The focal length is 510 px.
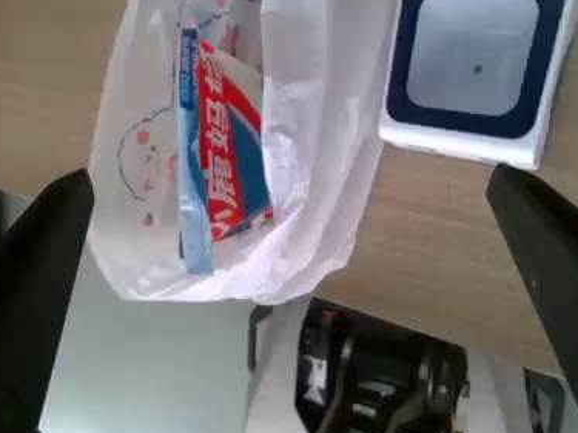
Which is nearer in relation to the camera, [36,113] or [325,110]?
[325,110]

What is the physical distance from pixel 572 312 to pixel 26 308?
0.10 m

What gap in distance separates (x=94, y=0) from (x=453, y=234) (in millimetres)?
428

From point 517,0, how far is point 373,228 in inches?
6.76

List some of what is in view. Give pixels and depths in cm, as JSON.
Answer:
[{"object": "bag", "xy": [141, 199], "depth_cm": 40.8}]

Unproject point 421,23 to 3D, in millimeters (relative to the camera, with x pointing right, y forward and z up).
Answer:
(76, 297, 111)

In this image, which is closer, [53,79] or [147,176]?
[147,176]

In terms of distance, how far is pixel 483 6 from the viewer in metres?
0.28

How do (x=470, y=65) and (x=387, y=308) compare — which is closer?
(x=470, y=65)

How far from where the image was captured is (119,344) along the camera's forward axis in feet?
5.22

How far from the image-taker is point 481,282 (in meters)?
0.35

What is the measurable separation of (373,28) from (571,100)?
0.418ft

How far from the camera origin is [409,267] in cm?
37.0

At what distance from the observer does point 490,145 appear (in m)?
0.29

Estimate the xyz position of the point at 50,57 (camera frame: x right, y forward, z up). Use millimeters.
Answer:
(-273, 554, 182)

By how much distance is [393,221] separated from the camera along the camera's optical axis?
37.4cm

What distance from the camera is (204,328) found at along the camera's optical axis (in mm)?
1440

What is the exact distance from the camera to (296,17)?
0.26 m
